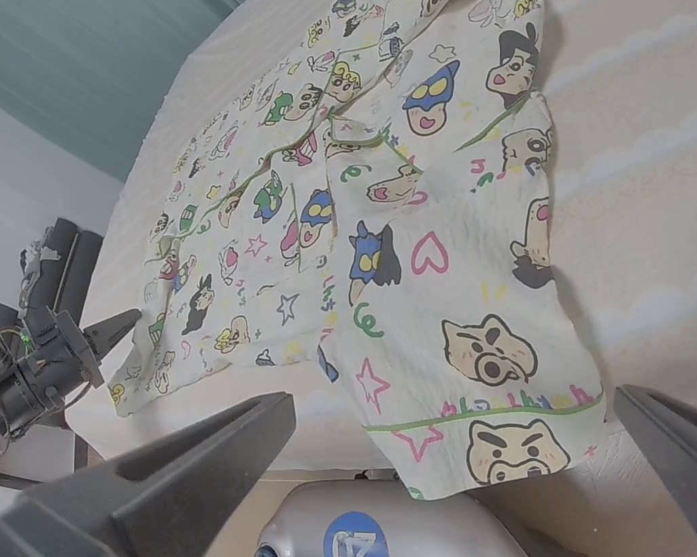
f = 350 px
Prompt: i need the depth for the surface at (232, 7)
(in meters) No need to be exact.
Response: About 1.35 meters.

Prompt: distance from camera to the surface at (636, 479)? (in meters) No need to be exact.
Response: About 0.35 meters.

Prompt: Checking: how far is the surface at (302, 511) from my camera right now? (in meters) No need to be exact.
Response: About 0.44 meters.

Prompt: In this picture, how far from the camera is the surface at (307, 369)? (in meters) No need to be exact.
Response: About 0.24 meters.

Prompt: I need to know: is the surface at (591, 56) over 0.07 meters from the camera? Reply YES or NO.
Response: YES.

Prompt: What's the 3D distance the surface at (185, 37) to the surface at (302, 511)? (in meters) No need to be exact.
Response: About 1.95 meters.

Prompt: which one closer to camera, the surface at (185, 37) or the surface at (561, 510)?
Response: The surface at (561, 510).

